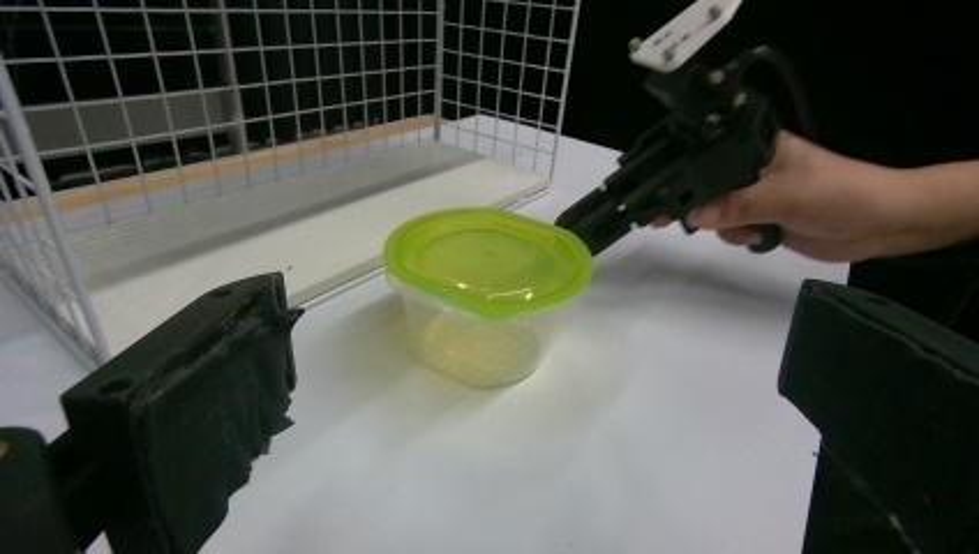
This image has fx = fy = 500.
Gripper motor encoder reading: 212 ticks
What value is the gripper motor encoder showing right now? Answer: The gripper motor encoder reads 212 ticks.
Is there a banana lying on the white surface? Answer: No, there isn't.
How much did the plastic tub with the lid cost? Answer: I can't tell its price from the photo.
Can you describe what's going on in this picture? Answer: A clear plastic container with a green lid sits on a white surface beside a white wire rack, while a person's hand holds a black device behind it and dark gripper jaws frame the view.
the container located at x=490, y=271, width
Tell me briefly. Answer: Roughly 9.0 centimeters.
